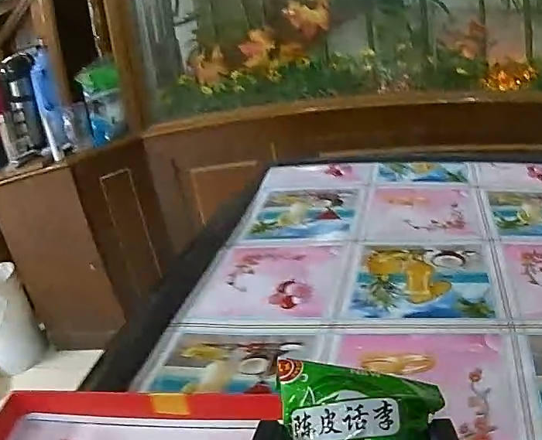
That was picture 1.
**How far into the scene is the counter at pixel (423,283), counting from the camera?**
0.41 m.

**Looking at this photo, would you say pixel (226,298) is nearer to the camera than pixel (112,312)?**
Yes.

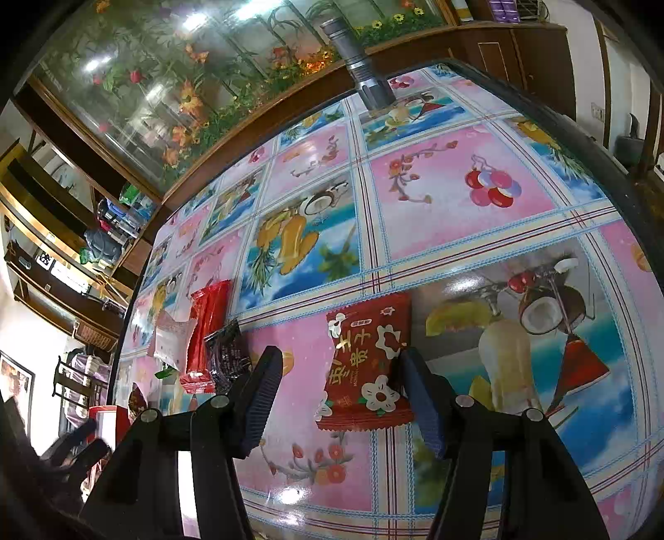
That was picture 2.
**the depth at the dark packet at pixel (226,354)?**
0.18 m.

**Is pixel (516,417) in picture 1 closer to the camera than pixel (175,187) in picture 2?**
Yes.

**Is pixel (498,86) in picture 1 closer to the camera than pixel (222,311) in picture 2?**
No.

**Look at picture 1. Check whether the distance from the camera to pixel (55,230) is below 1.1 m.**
No.

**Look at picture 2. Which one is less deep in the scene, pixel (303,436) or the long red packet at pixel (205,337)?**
Pixel (303,436).

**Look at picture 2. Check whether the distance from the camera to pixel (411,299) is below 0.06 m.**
No.

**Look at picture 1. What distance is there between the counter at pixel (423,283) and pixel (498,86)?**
1.10 m.

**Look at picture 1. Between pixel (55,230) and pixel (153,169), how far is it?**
0.40 m.

